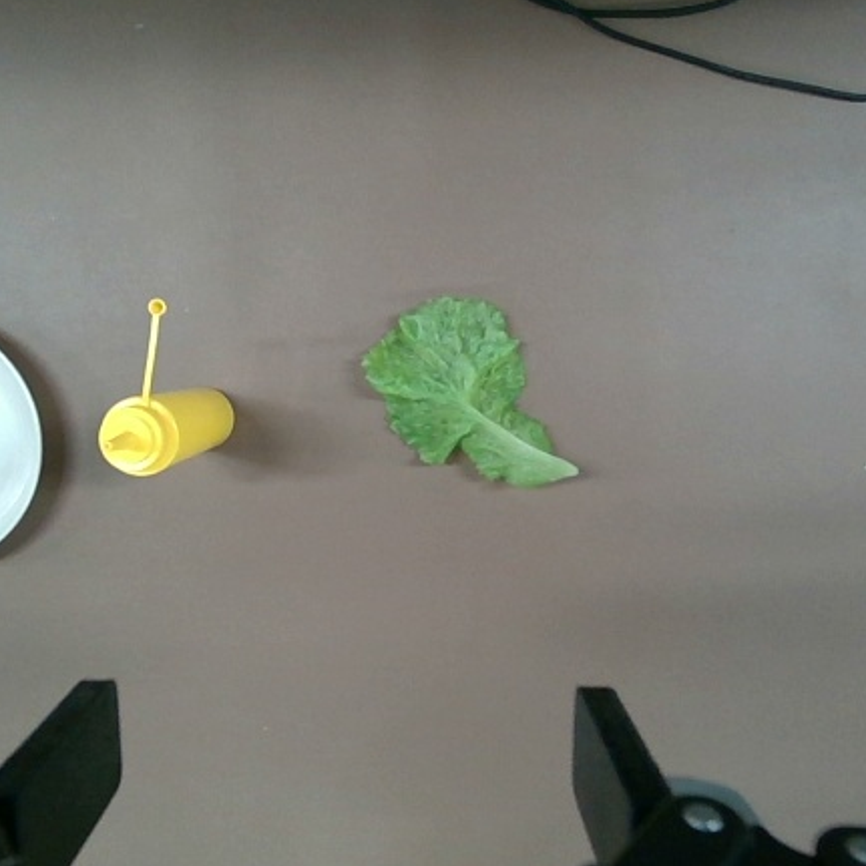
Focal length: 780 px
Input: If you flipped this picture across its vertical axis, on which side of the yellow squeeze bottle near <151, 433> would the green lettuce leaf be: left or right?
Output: left
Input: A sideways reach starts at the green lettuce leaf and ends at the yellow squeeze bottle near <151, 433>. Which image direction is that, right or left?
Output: left
